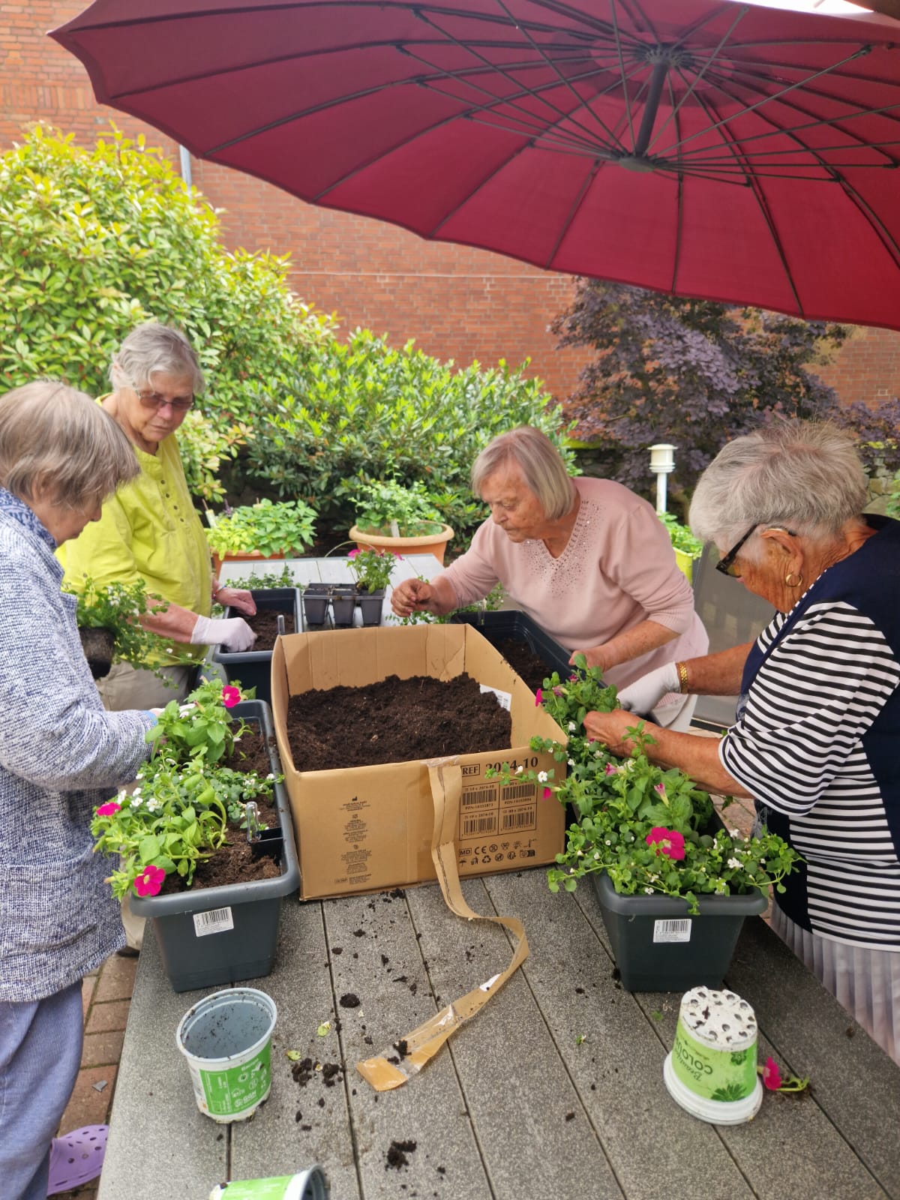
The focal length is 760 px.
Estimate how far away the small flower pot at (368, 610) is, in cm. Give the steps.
Edge pixels: (370, 592), (370, 626)
Physical size ≈ 11.9 cm
Size in pixels = 626 - 592 = 34 px
Distance from the camera = focal length × physical size / size in pixels = 760 × 11.9 / 34 = 266.0 cm
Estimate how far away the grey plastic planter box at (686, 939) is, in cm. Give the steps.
Edge pixels: (592, 882), (767, 902)
Physical size ≈ 29.6 cm
Size in pixels = √((767 - 592)² + (902 - 882)²) = 176 px
Distance from the camera = focal length × physical size / size in pixels = 760 × 29.6 / 176 = 127.8 cm
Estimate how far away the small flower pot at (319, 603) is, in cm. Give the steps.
Edge pixels: (318, 583), (314, 629)
Physical size ≈ 15.9 cm
Size in pixels = √((318 - 314)² + (629 - 583)²) = 46 px
Distance from the camera = focal length × physical size / size in pixels = 760 × 15.9 / 46 = 262.7 cm
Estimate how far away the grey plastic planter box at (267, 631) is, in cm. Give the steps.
Edge pixels: (291, 587), (245, 689)
Physical size ≈ 33.3 cm
Size in pixels = √((291 - 245)² + (689 - 587)²) = 112 px
Distance from the camera = focal length × physical size / size in pixels = 760 × 33.3 / 112 = 226.0 cm
